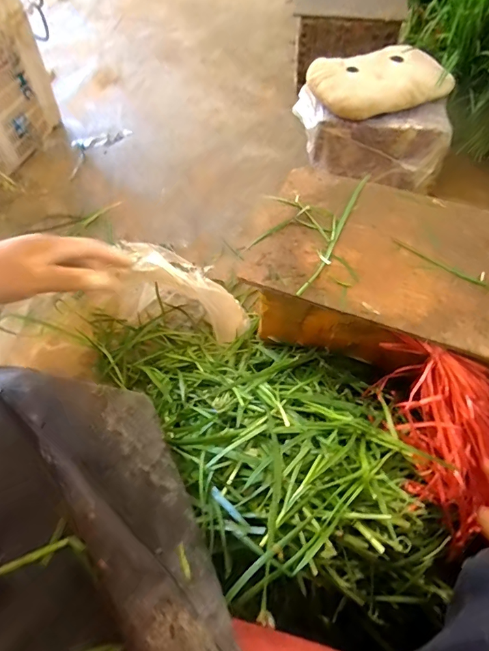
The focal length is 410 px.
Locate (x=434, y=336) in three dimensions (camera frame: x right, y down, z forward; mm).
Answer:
(295, 17, 640)

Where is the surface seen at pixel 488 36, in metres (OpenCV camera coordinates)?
(0.660, -0.782, 1.115)

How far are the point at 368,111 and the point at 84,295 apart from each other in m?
0.848

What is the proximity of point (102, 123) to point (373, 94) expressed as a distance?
1.001 m

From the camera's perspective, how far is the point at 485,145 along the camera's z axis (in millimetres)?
1300

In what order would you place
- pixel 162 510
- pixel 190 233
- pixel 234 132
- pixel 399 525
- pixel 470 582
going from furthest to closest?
pixel 234 132 > pixel 190 233 > pixel 399 525 > pixel 162 510 > pixel 470 582

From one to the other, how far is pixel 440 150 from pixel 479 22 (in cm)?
35.6

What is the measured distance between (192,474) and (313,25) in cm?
148.5

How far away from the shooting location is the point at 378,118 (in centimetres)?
109.7

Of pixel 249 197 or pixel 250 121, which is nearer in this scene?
pixel 249 197

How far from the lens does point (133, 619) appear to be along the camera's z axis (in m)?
0.304

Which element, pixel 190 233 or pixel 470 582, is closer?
pixel 470 582

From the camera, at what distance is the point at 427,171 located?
44.98 inches

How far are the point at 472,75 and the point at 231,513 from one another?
1357 mm

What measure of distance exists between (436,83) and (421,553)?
1126 mm

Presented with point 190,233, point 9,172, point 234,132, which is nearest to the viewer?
point 190,233

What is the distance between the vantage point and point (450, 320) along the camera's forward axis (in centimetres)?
64.7

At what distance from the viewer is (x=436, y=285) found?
2.231ft

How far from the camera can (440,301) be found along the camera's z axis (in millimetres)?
665

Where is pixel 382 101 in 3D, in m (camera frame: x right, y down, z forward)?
(0.353, -0.573, 1.053)

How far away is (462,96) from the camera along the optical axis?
4.079ft

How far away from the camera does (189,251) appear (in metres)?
1.162

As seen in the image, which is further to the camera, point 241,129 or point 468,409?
point 241,129
